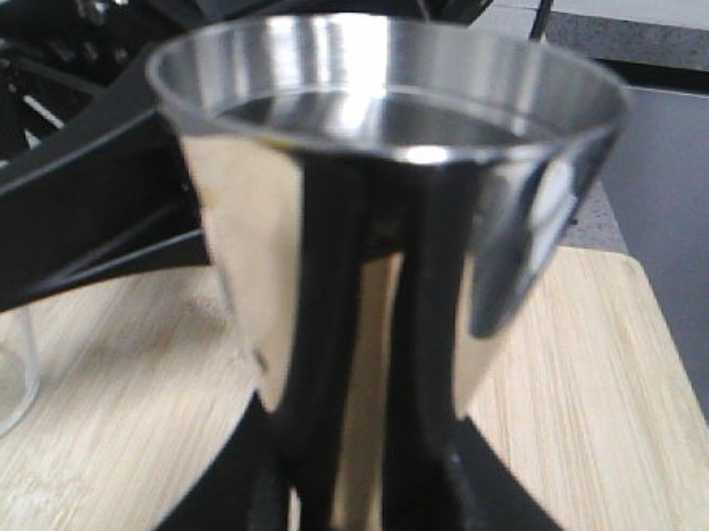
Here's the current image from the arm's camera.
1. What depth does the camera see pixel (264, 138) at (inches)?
2.4 in.
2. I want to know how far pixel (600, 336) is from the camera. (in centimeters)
26.2 cm.
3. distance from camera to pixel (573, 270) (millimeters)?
296 mm.
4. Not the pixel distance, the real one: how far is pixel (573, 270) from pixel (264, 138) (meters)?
0.253 m.
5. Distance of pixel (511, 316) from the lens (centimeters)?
8.0 cm.
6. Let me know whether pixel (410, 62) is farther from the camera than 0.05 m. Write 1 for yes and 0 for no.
1
